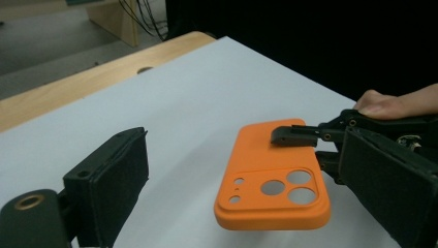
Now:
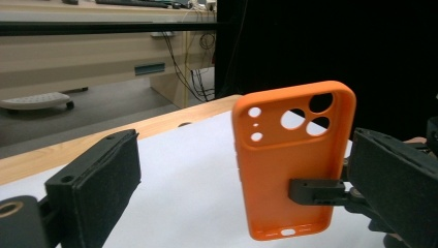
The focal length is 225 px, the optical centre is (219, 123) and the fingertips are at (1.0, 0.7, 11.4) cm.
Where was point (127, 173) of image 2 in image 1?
[137, 169]
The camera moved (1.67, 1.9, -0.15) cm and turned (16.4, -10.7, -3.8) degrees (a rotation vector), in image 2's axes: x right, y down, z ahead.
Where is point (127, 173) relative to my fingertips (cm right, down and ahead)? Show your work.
Same point in image 1: (137, 169)
Lens distortion: small
With the camera's turn undone = (137, 169) rotated by (-16.4, 10.7, 3.8) degrees = (171, 233)
Shift in y = 233 − 173 = 60 px
Pixels from centre = 233 − 123 = 110 px
Depth = (focal length × move down − pixels from centre × move ahead) ÷ shift = (225 × 1.9 − 110 × (-0.15)) ÷ 60 = (427.5 − (-16.5)) ÷ 60 = 444 ÷ 60 = 7.4 cm
Right of the camera = (x − centre x) × depth ÷ focal length = (127 − 219) × 7.4 ÷ 225 = -3.0 cm
Down from the camera = (y − centre y) × depth ÷ focal length = (173 − 123) × 7.4 ÷ 225 = 1.6 cm
Offset = (right, down, depth) − fingertips = (-3.0, 1.6, 7.4) − (1.0, 0.7, 11.4) = (-4.0, 0.9, -4.0) cm
If I closed now, would that point be between the fingertips? maybe
